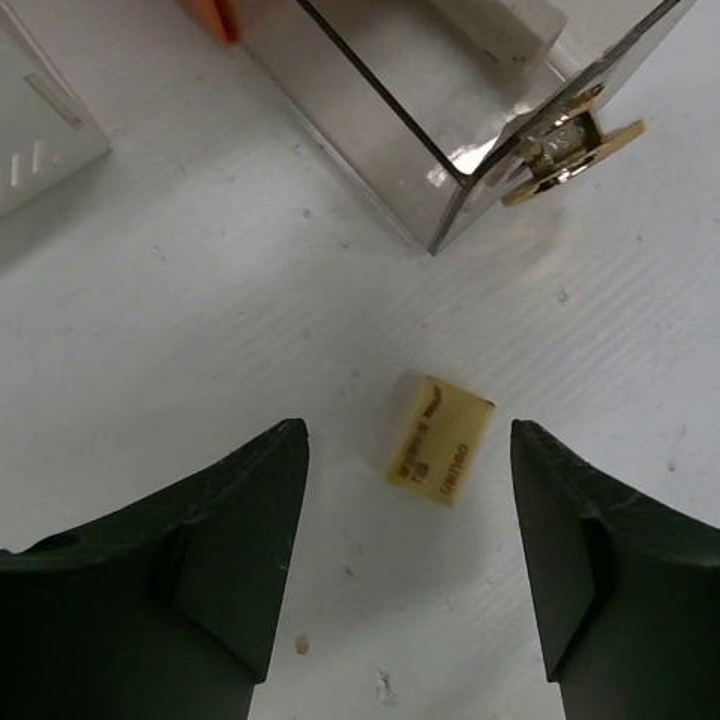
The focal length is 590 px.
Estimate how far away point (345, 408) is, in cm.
17.4
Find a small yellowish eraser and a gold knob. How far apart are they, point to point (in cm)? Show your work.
Small yellowish eraser: at (443, 437), depth ≈ 16.3 cm
Gold knob: at (566, 143), depth ≈ 14.5 cm
Difference across the image ≈ 8.1 cm
Depth difference = 16.3 − 14.5 = 1.8 cm
Straight-line distance = √(difference across the image² + depth difference²) = √(8.1² + 1.8²) = 8.3 cm
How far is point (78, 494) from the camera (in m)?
0.16
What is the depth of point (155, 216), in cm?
17.1
